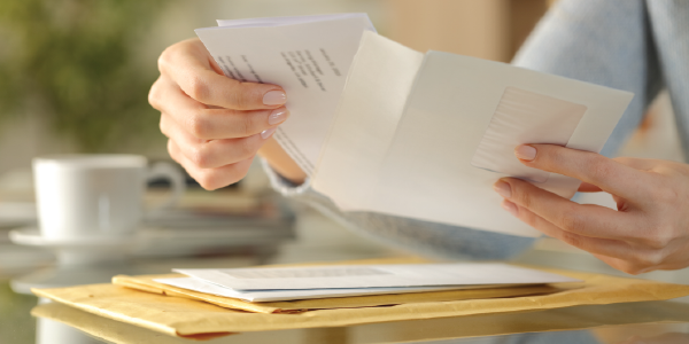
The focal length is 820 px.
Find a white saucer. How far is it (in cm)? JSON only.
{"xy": [64, 243], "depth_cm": 63.1}
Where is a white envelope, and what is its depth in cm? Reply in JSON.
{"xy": [373, 276], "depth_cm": 47.3}
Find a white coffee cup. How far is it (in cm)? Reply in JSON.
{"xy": [97, 194], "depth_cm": 66.3}
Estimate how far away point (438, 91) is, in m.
0.442
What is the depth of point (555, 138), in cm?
45.5
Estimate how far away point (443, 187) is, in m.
0.508
